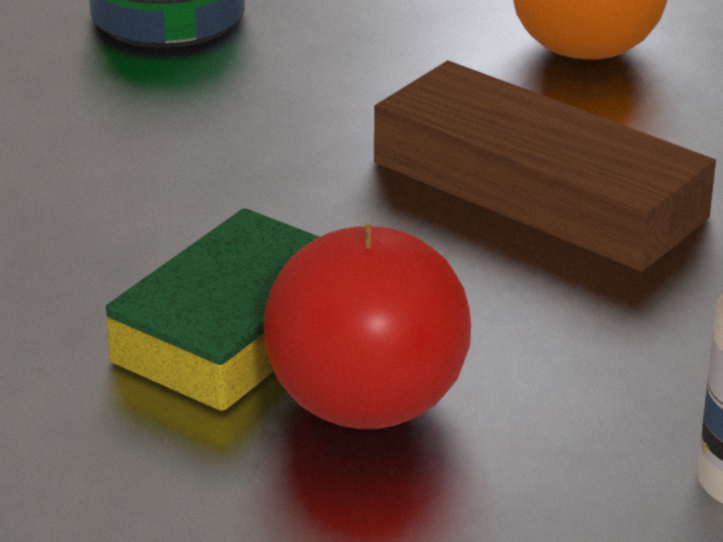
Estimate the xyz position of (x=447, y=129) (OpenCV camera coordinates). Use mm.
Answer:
(41, -67, 1038)

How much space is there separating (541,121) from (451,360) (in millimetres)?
213

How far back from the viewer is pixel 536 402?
2.995 feet

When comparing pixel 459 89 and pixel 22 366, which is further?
pixel 459 89

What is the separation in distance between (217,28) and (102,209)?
0.177 metres

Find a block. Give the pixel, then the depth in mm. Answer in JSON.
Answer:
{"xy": [545, 163], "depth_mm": 1012}

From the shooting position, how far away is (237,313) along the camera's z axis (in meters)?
0.913

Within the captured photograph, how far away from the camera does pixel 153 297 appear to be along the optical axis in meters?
0.922

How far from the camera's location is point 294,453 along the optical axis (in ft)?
2.900

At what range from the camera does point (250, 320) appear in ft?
2.982

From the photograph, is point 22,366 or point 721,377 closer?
point 721,377

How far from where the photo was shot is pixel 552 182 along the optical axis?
1005mm

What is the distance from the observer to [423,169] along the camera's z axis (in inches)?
41.54

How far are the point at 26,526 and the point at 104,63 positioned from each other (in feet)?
1.234

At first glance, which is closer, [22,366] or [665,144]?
[22,366]

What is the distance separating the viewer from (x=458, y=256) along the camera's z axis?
39.58 inches

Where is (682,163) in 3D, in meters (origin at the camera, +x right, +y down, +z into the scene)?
(0.149, -0.050, 1.013)

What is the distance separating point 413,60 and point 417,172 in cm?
12.3
